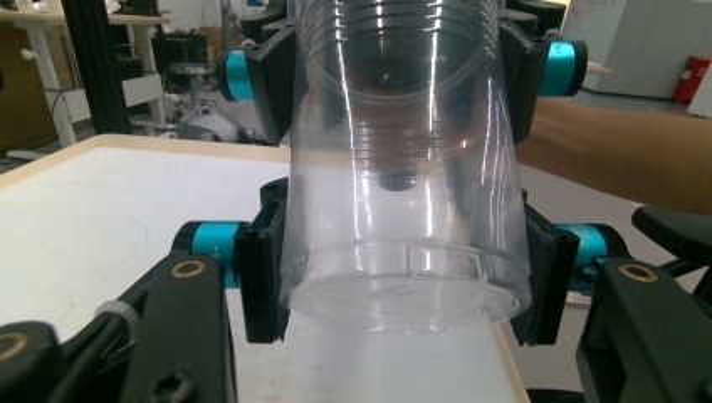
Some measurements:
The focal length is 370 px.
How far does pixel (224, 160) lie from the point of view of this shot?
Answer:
Maybe 526 millimeters.
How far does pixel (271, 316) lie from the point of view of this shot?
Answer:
Maybe 85 millimeters.
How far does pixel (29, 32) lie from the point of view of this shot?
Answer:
Maybe 1636 millimeters.
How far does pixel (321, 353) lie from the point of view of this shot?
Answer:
Maybe 240 millimeters.
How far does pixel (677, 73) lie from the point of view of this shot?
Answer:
Maybe 4456 millimeters.
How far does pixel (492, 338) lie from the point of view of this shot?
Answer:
Maybe 267 millimeters.
